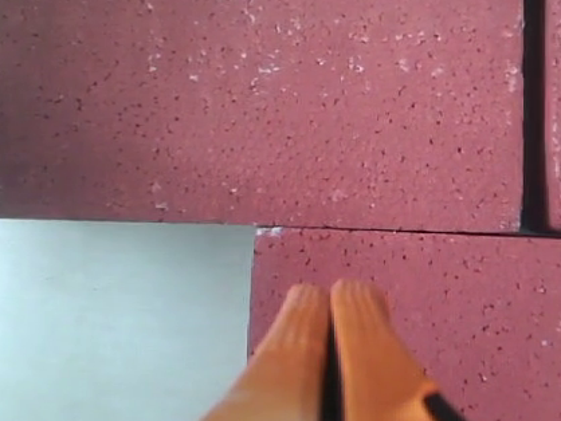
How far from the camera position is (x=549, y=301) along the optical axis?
9.51 inches

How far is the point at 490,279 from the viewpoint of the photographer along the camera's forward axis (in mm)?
246

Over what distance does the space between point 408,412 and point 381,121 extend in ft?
0.623

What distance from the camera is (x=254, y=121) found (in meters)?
0.267

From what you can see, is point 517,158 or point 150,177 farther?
point 150,177

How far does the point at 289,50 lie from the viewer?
26.5cm

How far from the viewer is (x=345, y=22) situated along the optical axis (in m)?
0.260

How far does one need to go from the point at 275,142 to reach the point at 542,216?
0.108 m

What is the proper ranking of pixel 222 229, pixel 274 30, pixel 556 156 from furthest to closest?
pixel 222 229, pixel 274 30, pixel 556 156

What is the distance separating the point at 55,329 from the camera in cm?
33.3

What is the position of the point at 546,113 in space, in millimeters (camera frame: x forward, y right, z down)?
(244, 102, -37)

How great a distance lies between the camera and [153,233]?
32.5 centimetres

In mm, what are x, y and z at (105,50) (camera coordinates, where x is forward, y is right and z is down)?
(280, -73, -67)

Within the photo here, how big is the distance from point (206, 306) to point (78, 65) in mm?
122

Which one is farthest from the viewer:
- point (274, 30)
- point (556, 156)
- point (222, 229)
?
point (222, 229)

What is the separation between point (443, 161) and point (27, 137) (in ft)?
0.564

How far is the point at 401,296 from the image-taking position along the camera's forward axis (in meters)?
0.252

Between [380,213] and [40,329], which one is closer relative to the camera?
[380,213]

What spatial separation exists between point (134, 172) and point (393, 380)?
209 mm

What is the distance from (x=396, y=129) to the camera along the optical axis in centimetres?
25.5

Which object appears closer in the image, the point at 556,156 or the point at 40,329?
the point at 556,156

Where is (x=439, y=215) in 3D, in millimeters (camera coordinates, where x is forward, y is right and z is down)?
(251, 61, 2)

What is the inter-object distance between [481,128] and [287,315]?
17.2cm
